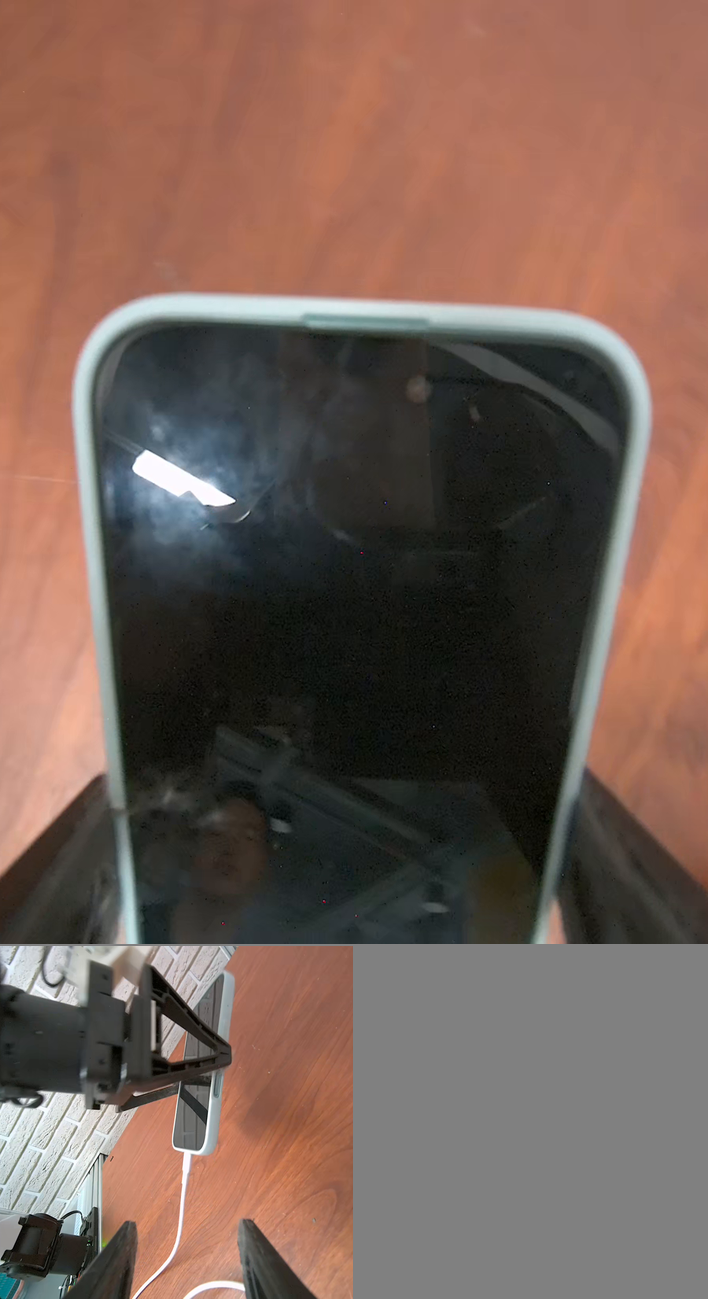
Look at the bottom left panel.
The Euclidean distance from the gripper fingertips to the phone seen at (191,1123) is 10 cm.
